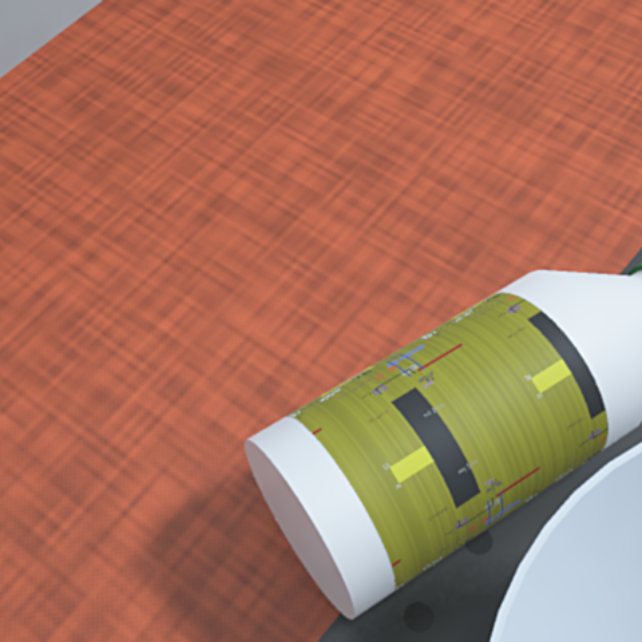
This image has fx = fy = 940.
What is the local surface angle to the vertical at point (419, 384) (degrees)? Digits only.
77

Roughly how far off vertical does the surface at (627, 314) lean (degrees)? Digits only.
56

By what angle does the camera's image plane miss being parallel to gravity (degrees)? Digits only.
57

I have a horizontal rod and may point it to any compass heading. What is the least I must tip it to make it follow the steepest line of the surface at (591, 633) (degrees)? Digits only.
57

